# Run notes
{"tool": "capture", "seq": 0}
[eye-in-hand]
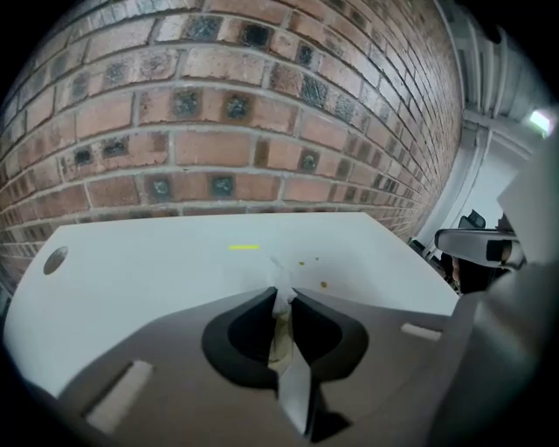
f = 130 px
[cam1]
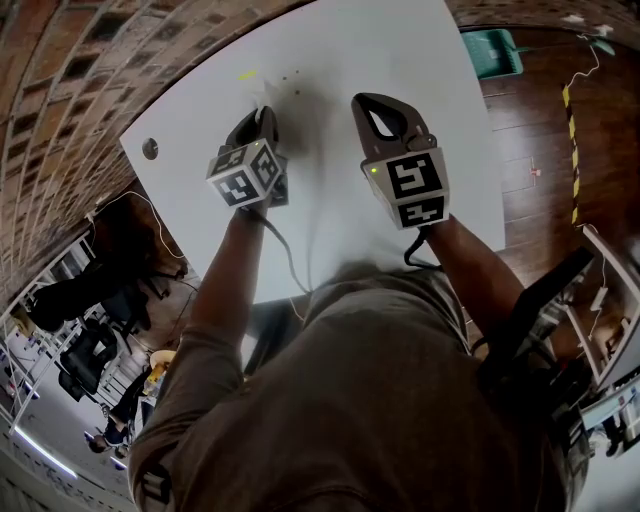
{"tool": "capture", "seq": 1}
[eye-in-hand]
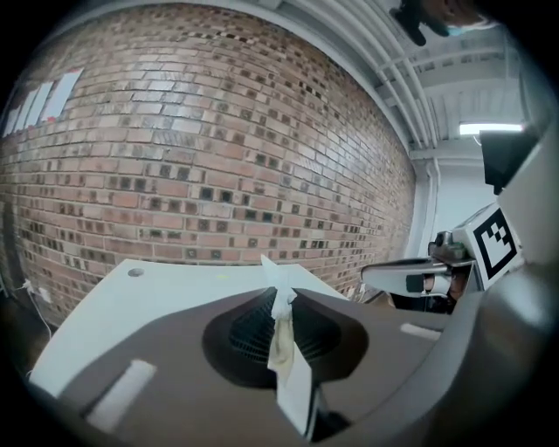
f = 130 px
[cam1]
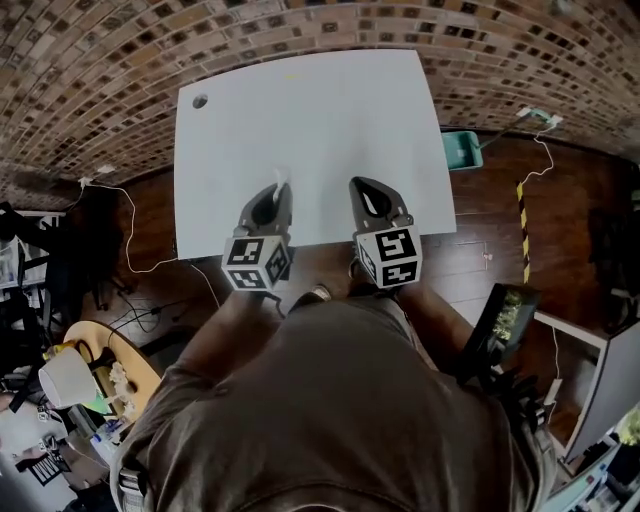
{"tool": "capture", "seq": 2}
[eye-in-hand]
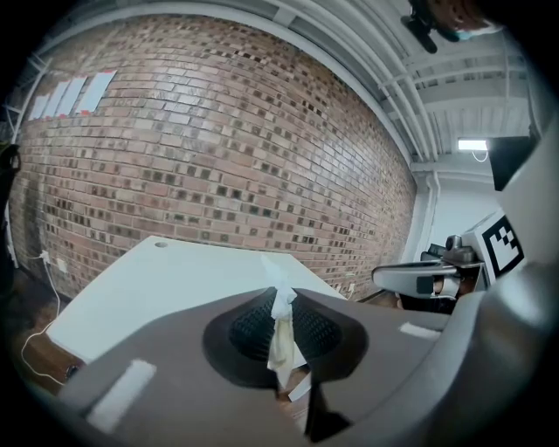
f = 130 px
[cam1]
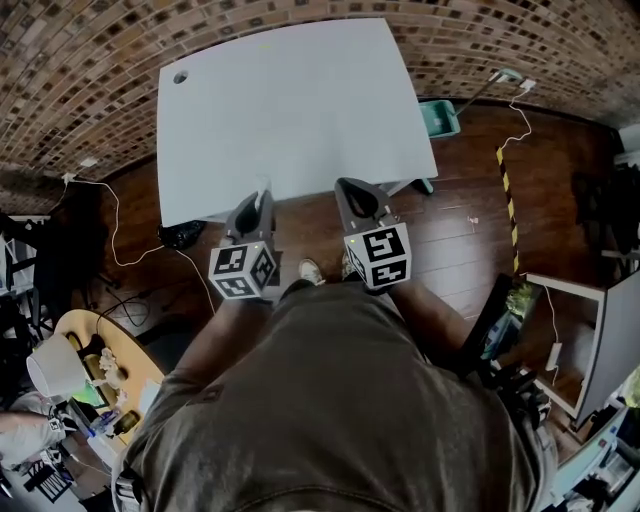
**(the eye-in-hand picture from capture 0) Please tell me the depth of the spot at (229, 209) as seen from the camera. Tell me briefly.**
It's roughly 0.226 metres from the lens.

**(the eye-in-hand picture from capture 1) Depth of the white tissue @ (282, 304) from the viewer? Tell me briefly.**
The depth is 0.099 metres.

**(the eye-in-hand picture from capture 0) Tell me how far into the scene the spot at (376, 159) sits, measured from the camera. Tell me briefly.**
Depth: 0.295 metres.

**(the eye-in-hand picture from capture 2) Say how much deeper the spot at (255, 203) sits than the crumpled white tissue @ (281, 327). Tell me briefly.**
It's 0.610 metres deeper.

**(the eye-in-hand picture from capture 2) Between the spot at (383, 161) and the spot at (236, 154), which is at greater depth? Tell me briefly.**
It's the spot at (383, 161).

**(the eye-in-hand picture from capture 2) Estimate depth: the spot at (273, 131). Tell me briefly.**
I'd estimate 0.659 metres.

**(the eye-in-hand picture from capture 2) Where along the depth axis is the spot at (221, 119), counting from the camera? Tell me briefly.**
Depth: 0.535 metres.

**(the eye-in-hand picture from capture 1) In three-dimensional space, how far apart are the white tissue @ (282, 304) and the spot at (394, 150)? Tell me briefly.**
roughly 2.053 metres

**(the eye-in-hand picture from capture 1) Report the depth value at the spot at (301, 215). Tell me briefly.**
It's roughly 0.670 metres from the lens.

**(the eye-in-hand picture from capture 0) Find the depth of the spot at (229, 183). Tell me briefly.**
0.200 metres from the camera.

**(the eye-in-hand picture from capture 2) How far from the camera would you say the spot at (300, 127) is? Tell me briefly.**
I'd estimate 0.718 metres.

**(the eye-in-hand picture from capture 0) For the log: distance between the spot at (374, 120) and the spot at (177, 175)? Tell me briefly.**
~0.415 metres

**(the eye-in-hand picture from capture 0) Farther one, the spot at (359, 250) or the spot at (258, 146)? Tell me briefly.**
The spot at (359, 250) is deeper.

